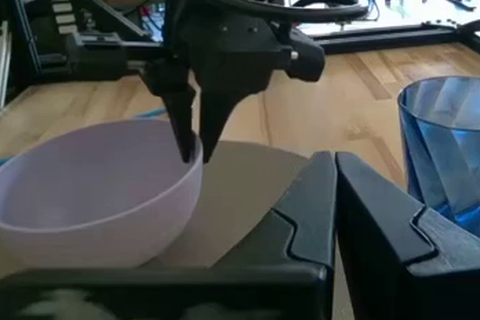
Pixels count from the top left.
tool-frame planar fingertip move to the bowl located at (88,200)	Left: 0.185 metres and down: 0.153 metres.
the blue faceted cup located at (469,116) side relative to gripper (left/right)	Right.
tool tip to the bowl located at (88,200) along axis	0.222 metres.
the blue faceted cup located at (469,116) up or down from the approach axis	Down.
